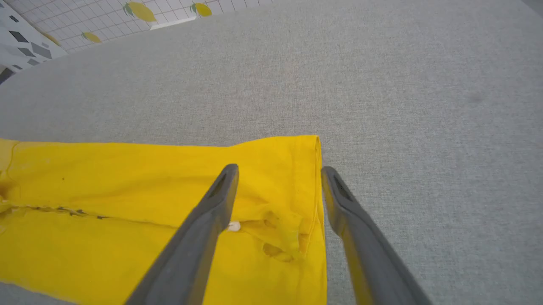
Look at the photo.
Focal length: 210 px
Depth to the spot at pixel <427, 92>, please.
About 19.1 centimetres.
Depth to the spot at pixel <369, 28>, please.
About 24.7 centimetres.
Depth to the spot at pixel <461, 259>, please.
About 13.1 centimetres.
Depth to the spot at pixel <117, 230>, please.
About 18.7 centimetres.
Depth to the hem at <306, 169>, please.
About 16.0 centimetres.
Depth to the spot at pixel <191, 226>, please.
About 7.1 centimetres.
